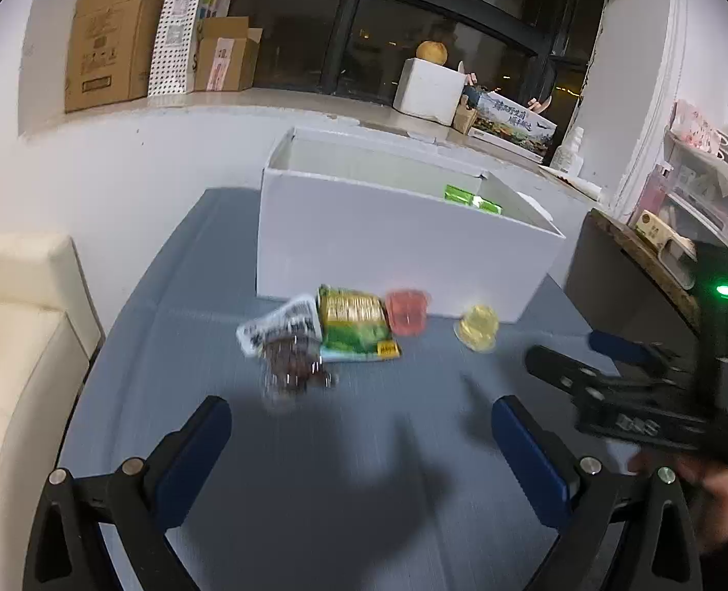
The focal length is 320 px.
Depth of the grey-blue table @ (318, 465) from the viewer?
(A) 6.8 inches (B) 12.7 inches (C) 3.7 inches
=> A
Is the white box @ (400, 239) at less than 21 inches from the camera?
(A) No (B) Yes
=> B
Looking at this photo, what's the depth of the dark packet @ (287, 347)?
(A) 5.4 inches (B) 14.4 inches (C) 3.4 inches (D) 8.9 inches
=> D
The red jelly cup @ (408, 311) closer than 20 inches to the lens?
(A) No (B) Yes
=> B
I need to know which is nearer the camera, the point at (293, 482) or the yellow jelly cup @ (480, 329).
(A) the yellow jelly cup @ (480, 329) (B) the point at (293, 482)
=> B
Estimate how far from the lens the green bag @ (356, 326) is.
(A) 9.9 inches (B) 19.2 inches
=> A
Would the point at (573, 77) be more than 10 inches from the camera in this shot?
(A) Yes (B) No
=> A
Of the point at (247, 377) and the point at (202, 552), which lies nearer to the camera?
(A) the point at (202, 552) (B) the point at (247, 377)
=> A
